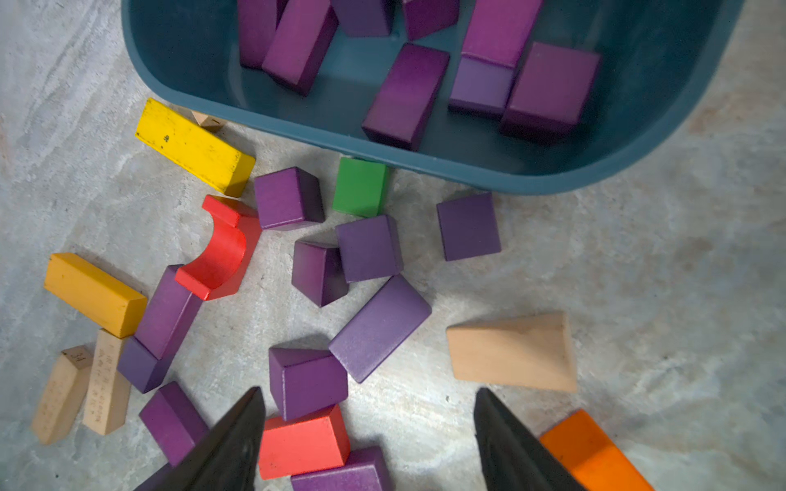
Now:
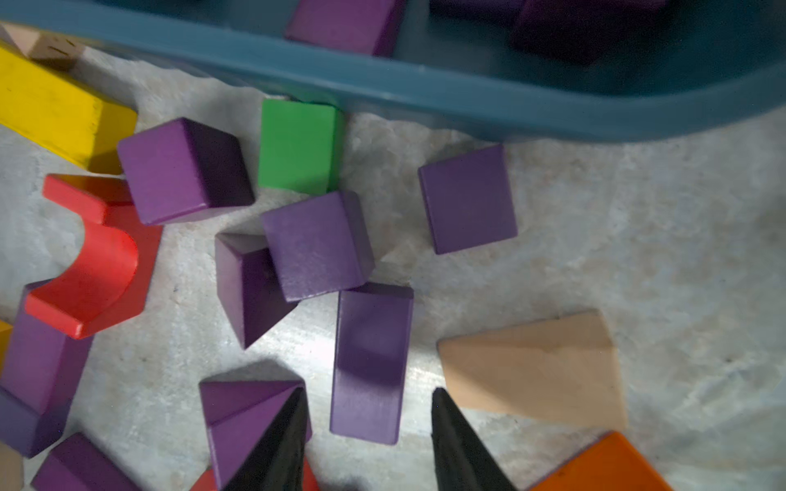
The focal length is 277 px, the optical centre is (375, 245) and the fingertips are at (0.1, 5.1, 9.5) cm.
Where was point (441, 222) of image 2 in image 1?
[450, 241]
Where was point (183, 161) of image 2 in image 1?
[292, 192]
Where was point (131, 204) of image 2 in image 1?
[252, 216]
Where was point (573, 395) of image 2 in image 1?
[539, 365]
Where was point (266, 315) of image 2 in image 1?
[332, 291]
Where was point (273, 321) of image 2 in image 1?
[336, 297]
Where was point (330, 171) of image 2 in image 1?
[379, 203]
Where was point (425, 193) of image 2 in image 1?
[440, 221]
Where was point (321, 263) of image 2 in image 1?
[371, 259]
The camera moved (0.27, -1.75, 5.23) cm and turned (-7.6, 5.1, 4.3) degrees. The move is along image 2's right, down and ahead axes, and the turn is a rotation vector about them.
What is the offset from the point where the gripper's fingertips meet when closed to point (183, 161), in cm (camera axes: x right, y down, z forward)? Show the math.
Same point in image 1: (292, 192)
Lens distortion: small
Corrected for the turn = (292, 192) rotated by (7.6, -5.1, -4.3) degrees = (255, 158)
Parallax in x = 255 − 183 = 72 px
Pixels from centre = 255 − 375 = -120 px
Depth = (focal length × move right − pixels from centre × move ahead) / parallax = (277 × 0.27 − (-120) × 5.23) / 72 = (74.79 − (-627.6)) / 72 = 702.39 / 72 = 9.8 cm
Right of the camera ≈ -6.8 cm
Down from the camera ≈ -2.8 cm
From the fingertips = (right, down, depth) − fingertips = (-6.8, -2.8, 9.8) − (0.1, 5.1, 9.5) = (-6.9, -7.9, 0.3) cm
Would the fingertips close on that exact spot? no
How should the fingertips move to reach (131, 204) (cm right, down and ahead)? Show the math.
Same point in image 1: (252, 216)
Lens distortion: small
Corrected for the turn = (252, 216) rotated by (7.6, -5.1, -4.3) degrees = (215, 187)
Parallax in x = 215 − 131 = 84 px
Pixels from centre = 215 − 375 = -160 px
Depth = (focal length × move right − pixels from centre × move ahead) / parallax = (277 × 0.27 − (-160) × 5.23) / 84 = (74.79 − (-836.8)) / 84 = 911.59 / 84 = 10.9 cm
Right of the camera = (x − centre x) × depth / focal length = (131 − 375) × 10.9 / 277 = -9.6 cm
Down from the camera = (y − centre y) × depth / focal length = (204 − 245) × 10.9 / 277 = -1.6 cm
From the fingertips = (right, down, depth) − fingertips = (-9.6, -1.6, 10.9) − (0.1, 5.1, 9.5) = (-9.7, -6.7, 1.4) cm
Would the fingertips close on that exact spot? no
